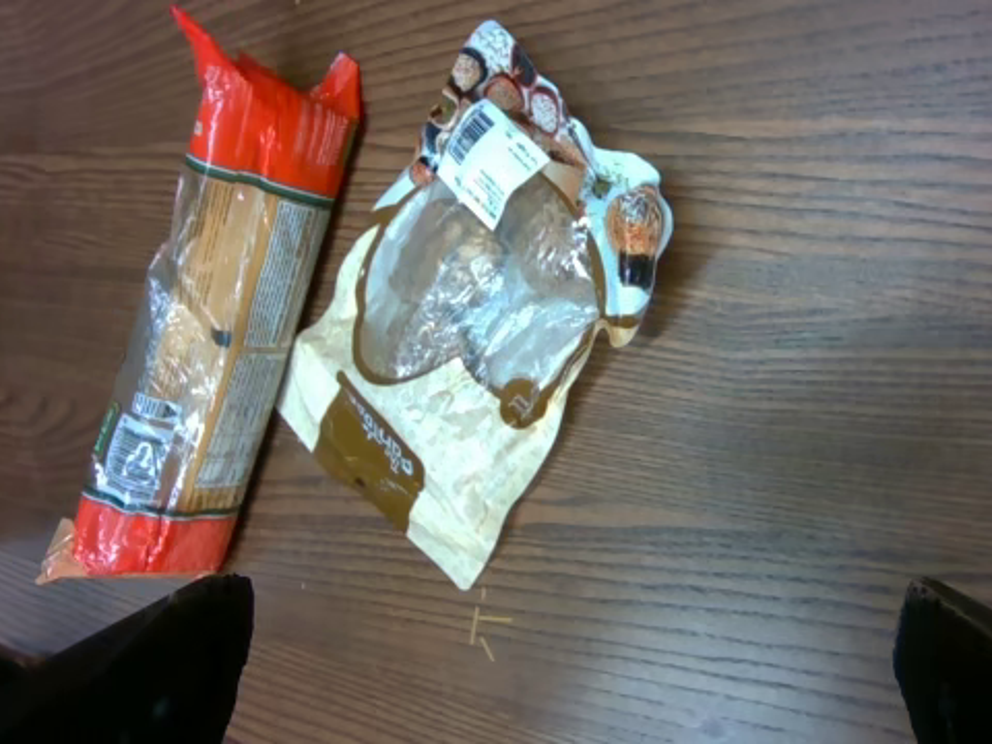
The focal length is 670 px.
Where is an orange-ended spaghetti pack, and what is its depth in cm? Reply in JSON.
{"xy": [182, 430], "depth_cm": 33.5}
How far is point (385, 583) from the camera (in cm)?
35.6
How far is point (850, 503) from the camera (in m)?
0.264
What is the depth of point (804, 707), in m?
0.278
